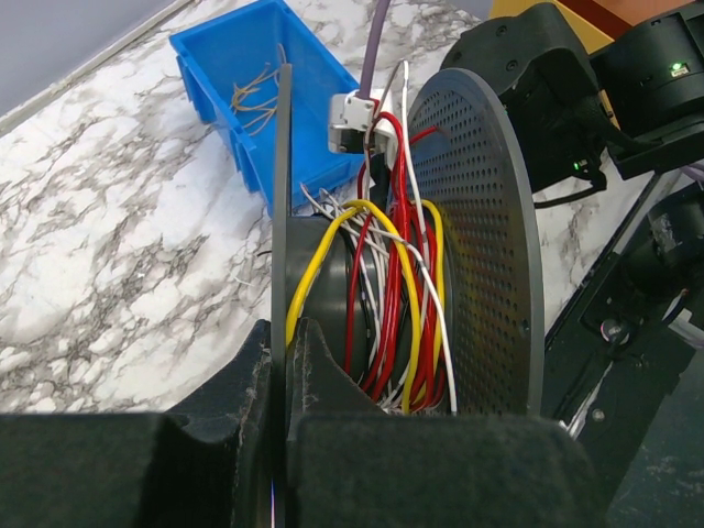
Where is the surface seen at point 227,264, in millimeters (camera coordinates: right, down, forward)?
(-149, 1, 555)

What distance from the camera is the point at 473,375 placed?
0.150 m

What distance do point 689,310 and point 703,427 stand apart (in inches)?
5.17

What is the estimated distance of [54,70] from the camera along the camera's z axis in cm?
65.9

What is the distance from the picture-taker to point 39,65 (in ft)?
2.084

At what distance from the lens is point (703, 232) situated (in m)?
0.459

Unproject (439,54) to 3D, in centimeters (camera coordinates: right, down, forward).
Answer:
(13.0, -31.5, 73.1)

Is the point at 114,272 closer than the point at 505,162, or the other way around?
the point at 505,162

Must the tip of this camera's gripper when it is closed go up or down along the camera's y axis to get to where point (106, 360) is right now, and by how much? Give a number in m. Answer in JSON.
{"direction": "down", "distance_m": 0.084}

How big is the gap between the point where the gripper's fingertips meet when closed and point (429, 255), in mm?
54

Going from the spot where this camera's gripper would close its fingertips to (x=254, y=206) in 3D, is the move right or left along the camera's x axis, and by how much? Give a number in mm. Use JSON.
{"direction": "left", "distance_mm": 103}

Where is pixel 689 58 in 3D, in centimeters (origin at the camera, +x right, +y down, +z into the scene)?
(18.6, -11.3, 27.9)

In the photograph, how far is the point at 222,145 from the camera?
628 mm

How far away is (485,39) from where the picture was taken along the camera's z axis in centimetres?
27.8

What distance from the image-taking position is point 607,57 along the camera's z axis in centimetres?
31.0

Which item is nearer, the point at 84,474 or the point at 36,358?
the point at 84,474

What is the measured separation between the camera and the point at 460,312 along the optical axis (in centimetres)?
16.0

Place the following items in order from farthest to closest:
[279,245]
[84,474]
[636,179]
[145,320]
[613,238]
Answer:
[636,179], [613,238], [145,320], [279,245], [84,474]

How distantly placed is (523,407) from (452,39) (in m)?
0.739

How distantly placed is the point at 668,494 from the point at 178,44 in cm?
71.2

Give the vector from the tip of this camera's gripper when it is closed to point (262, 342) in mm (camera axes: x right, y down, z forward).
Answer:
(-3, -1, -30)

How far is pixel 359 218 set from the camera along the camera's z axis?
17.9cm

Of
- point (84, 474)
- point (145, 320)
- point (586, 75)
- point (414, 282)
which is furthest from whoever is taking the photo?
point (145, 320)

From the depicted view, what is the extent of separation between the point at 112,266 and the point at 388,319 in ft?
1.573

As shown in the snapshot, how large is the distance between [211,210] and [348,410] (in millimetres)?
542

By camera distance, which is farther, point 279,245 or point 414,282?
point 414,282

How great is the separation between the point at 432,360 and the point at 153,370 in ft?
1.391
